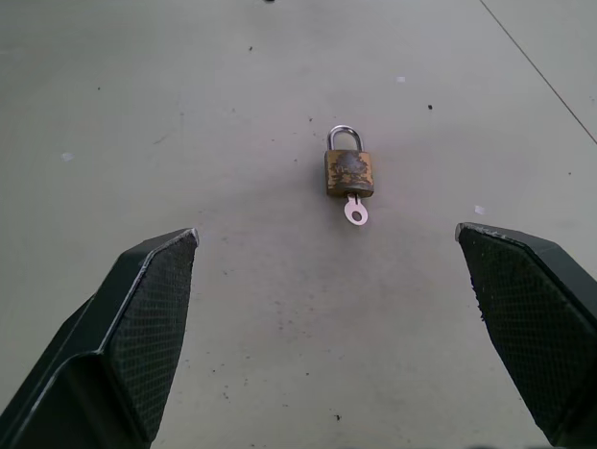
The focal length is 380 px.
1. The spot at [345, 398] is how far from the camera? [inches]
5.9
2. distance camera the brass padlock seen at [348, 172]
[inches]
7.7
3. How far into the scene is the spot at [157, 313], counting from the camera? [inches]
2.9
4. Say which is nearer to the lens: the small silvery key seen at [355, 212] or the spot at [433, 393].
spot at [433, 393]
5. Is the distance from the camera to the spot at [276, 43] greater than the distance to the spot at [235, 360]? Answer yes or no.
Yes
